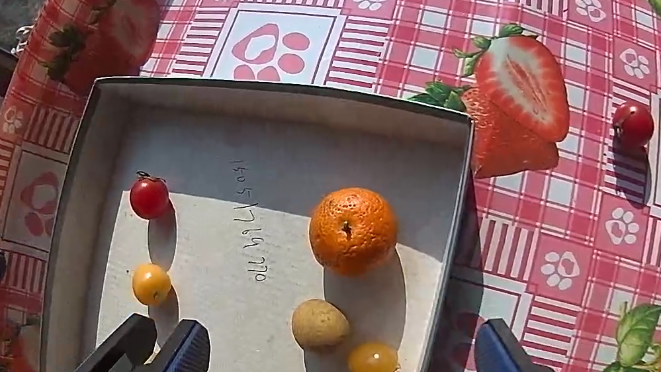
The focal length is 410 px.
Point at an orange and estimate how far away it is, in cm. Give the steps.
Pixel: (352, 222)
Opposite edges: (309, 231), (397, 231)
Apparent span = 397 - 309 = 88 px
Real span ≈ 3.6 cm
Depth = focal length * real span / apparent span = 410 * 3.6 / 88 = 16.8 cm
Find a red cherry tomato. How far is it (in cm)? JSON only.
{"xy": [150, 198], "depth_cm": 19.9}
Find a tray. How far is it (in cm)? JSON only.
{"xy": [216, 138], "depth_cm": 20.9}
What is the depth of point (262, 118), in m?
0.203
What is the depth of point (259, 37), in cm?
21.9
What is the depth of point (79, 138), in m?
0.201
